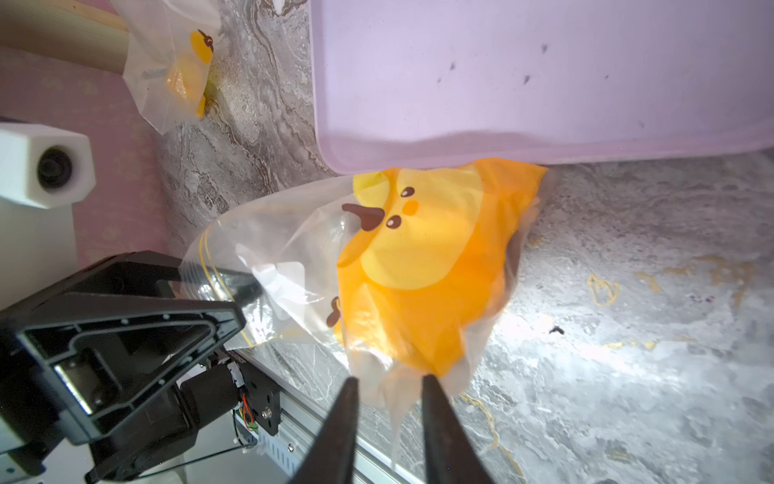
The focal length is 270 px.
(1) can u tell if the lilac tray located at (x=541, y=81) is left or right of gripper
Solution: For the lilac tray located at (x=541, y=81), it's right.
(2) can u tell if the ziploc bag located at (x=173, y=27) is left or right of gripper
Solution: For the ziploc bag located at (x=173, y=27), it's left.
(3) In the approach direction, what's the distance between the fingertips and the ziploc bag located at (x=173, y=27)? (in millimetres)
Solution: Estimated 263 mm.
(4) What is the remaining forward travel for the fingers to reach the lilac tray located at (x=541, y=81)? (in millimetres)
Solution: Approximately 104 mm.
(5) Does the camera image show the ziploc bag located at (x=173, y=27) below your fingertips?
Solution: No.
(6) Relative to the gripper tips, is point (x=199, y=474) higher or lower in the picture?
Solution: Point (x=199, y=474) is lower in the picture.
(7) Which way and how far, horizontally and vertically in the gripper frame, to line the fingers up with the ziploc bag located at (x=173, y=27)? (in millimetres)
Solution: It's 216 mm to the left and 141 mm up.
